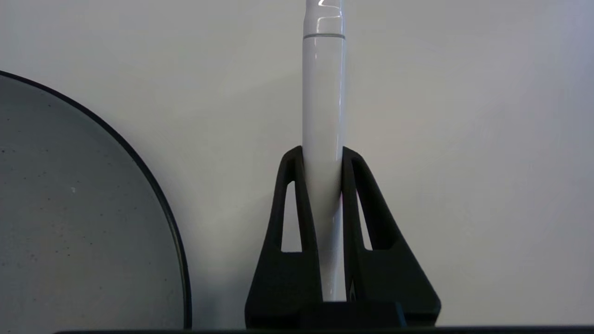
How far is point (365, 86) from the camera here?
191mm

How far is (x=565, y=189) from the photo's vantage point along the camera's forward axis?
0.190 m

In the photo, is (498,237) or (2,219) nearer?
(2,219)

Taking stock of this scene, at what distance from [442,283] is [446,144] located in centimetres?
8.3

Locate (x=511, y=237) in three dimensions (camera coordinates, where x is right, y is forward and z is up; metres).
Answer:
(0.123, 0.174, -0.039)

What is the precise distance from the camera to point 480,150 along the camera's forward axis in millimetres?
190

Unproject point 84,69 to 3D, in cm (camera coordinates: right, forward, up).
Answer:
(-12.1, 16.5, 5.6)

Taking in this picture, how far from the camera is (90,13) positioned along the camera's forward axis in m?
0.176

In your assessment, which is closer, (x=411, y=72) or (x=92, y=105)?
(x=92, y=105)

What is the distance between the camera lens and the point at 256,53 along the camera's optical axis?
186 mm

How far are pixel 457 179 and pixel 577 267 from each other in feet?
0.282

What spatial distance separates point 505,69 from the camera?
214 millimetres

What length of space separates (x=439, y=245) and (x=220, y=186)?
125 millimetres

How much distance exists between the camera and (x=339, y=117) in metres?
0.112

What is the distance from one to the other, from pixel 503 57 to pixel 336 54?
178mm

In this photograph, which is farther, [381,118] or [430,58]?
[430,58]

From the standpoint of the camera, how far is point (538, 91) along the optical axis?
0.213 metres

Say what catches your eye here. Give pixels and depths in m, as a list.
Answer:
- black marker [323,93]: 0.110 m
